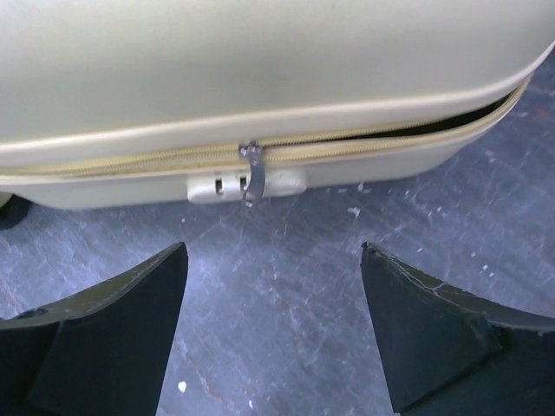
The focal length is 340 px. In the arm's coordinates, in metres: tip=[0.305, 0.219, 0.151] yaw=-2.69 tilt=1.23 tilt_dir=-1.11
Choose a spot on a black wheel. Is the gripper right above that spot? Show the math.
Black wheel: pixel (14, 210)
Where the gripper would land: (277, 286)
Offset right in the picture ≈ -0.236 m
Offset up in the picture ≈ 0.066 m
Picture right, in the arm's axes = (cos(yaw), sin(yaw)) = (cos(-2.69), sin(-2.69)) = (-0.900, -0.436)
Picture up, in the arm's axes = (-sin(yaw), cos(yaw)) = (0.436, -0.900)
Move = offset right · picture right + offset up · picture up = -0.236 · (-0.900, -0.436) + 0.066 · (0.436, -0.900) = (0.241, 0.043) m
Target = tip + move = (0.305, 0.219) + (0.241, 0.043) = (0.546, 0.262) m
Distance to move = √(0.241² + 0.043²) = 0.245 m
Lined up (within 0.02 m)? 0.245 ≥ 0.02, so no
